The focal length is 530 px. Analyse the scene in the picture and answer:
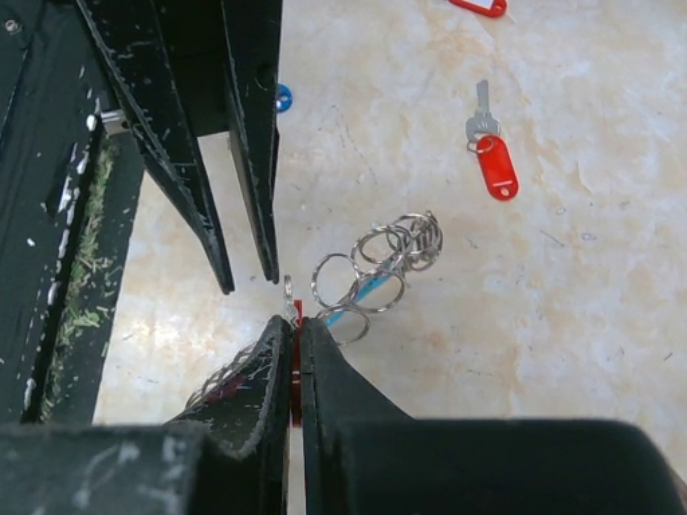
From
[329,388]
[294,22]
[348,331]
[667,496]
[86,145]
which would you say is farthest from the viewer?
[294,22]

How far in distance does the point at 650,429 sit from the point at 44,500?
14.97 inches

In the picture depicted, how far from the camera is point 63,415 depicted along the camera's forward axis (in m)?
0.325

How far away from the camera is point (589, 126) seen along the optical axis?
1.285 ft

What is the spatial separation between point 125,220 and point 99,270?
1.53 inches

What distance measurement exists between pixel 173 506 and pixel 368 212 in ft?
1.100

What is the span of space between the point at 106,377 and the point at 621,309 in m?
0.336

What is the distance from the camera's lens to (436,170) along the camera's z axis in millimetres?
373

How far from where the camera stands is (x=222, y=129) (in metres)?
0.234

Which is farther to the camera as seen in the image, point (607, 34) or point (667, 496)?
point (607, 34)

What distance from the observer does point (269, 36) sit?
0.174 metres

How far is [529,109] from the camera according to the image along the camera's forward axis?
1.287ft

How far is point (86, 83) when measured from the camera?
372 millimetres

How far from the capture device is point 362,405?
3.38 inches

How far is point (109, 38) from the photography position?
0.513 feet

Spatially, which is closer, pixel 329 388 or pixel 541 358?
pixel 329 388

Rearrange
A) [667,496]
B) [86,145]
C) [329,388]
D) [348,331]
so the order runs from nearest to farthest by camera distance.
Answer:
1. [667,496]
2. [329,388]
3. [348,331]
4. [86,145]

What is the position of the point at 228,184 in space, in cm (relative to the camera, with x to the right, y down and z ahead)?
(-8.0, -5.1, 36.1)

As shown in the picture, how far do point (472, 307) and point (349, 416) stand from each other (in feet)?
0.917

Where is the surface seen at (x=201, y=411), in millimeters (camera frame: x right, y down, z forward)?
(-22, 24, 82)

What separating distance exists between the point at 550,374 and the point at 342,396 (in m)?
0.287

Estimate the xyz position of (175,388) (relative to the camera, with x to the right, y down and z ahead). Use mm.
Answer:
(-105, 81, 321)

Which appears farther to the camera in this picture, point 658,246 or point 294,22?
point 294,22
